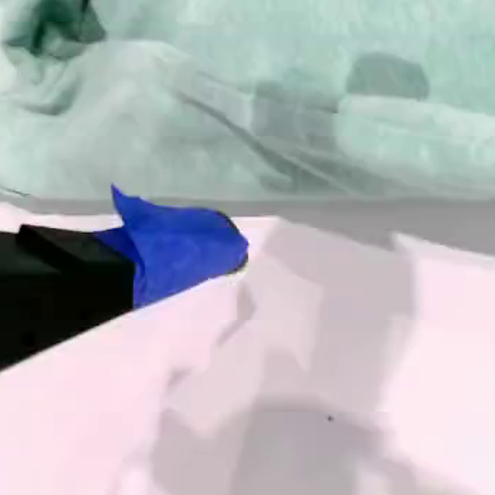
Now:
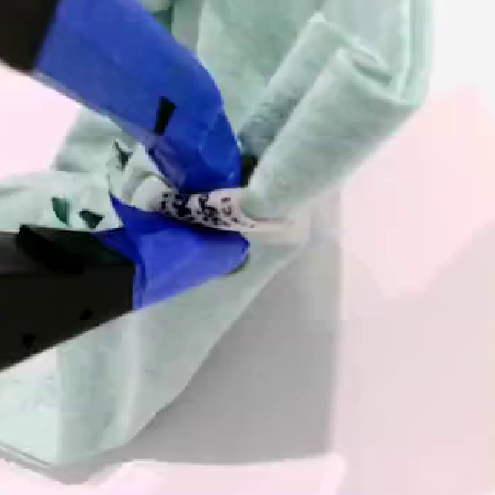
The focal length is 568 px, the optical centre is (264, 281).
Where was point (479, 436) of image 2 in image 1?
out of view
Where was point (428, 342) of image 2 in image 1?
out of view
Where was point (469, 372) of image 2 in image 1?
out of view
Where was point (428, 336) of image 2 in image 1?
out of view
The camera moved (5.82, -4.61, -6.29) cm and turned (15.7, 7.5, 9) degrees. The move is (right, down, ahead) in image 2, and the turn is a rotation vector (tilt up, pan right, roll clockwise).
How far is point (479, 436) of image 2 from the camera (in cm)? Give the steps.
Same point in image 1: out of view, so can't triangulate
Depth by eye: about 16.8 cm
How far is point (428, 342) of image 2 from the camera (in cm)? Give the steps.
Same point in image 1: out of view, so can't triangulate
Depth by eye: about 18.2 cm
